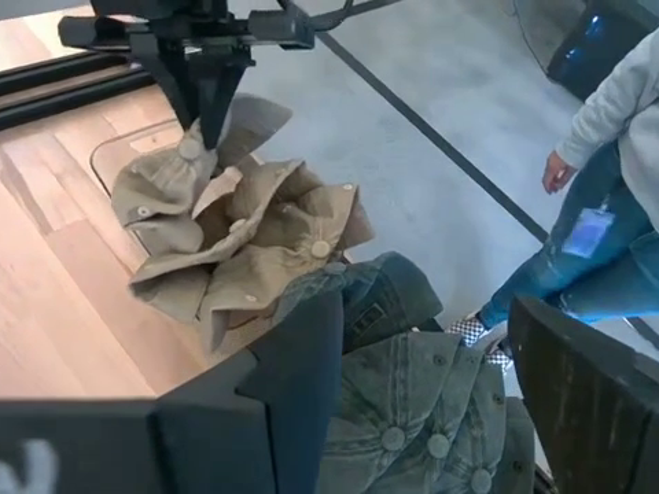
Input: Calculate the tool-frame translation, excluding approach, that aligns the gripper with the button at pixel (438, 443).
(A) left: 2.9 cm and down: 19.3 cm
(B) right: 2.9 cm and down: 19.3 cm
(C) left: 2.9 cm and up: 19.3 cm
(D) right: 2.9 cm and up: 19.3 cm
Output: B
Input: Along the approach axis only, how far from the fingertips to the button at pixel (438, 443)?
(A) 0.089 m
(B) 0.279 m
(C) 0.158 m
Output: C
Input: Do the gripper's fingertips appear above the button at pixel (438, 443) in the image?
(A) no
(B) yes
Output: B
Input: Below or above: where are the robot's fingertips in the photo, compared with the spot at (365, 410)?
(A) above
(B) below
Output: A
